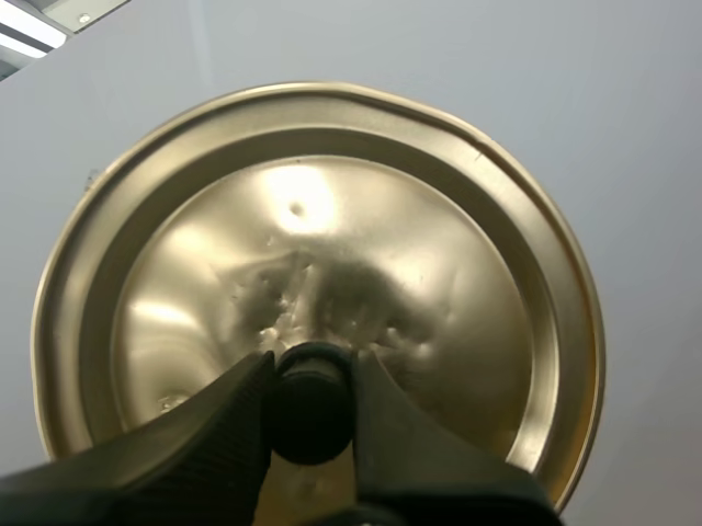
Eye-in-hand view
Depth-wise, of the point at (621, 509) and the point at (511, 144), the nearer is the point at (511, 144).
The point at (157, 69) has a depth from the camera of twenty-nine centimetres.
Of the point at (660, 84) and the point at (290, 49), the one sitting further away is the point at (660, 84).
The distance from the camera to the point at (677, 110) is thirty-six centimetres.
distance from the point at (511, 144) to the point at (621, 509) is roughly forty-two centimetres
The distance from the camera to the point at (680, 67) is thirty-five centimetres.
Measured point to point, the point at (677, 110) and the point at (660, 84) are three centimetres apart.
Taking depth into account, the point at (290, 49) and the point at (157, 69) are nine centimetres apart.
